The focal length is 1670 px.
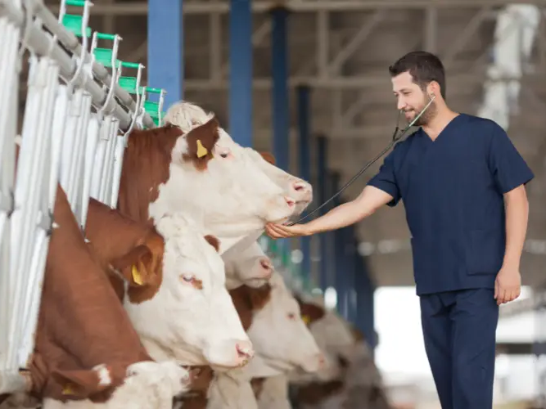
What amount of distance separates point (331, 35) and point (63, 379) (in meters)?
22.4

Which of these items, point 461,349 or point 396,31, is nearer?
point 461,349

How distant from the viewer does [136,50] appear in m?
24.7

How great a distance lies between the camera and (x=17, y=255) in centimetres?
505

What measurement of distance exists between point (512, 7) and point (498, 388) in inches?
1923

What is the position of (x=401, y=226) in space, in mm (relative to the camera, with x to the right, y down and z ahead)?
(4411, 745, 57357)

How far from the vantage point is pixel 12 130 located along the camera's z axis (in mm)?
4907

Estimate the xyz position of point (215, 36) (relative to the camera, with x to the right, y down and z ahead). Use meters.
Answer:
(-0.80, -2.34, 23.28)

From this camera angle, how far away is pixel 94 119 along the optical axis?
257 inches

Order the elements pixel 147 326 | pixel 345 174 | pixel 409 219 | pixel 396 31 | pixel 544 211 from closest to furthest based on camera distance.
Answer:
1. pixel 147 326
2. pixel 409 219
3. pixel 396 31
4. pixel 345 174
5. pixel 544 211

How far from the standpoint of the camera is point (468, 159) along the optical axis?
6.61 m

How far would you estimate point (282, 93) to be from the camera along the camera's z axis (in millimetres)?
20544

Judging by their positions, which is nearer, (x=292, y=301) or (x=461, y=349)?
(x=461, y=349)

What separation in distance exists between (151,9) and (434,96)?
266cm

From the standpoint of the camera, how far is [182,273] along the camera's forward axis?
18.8ft

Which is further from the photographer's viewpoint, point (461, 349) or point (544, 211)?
point (544, 211)

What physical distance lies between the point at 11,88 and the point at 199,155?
1.81 metres

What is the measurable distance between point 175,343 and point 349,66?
24.0 metres

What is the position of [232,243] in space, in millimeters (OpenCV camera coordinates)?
(-163, 158, 6810)

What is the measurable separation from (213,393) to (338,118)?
2110cm

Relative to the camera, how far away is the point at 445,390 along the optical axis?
21.5 ft

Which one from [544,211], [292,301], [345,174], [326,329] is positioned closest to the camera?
[292,301]

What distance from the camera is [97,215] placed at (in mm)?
5882
